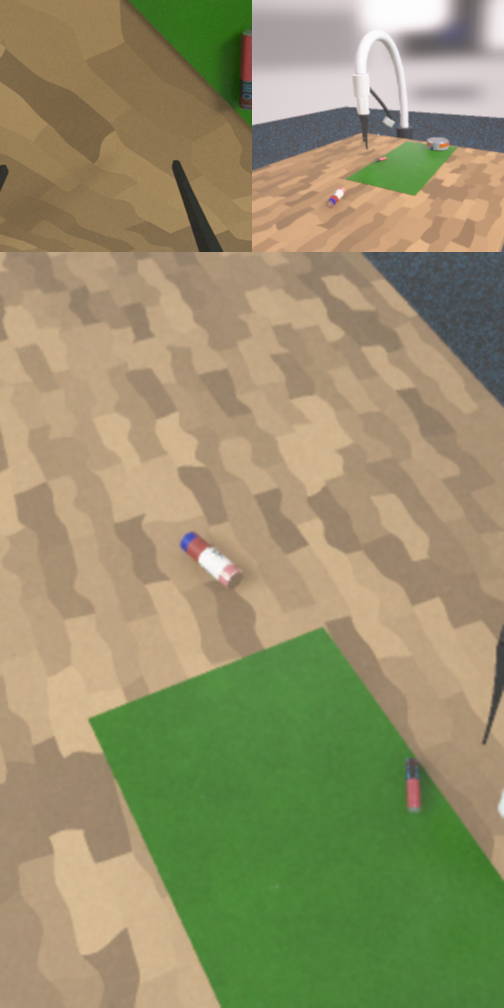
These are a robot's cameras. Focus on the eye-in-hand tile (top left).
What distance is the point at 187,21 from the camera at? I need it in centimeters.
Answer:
About 10.3 cm.
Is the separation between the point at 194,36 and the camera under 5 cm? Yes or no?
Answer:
No
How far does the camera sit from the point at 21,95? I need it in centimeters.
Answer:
I'd estimate 12.3 cm.
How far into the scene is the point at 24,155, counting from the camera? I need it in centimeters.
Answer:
Maybe 15.3 cm.
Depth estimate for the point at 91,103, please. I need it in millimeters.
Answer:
Somewhere near 129 mm.
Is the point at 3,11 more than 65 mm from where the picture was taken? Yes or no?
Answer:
Yes
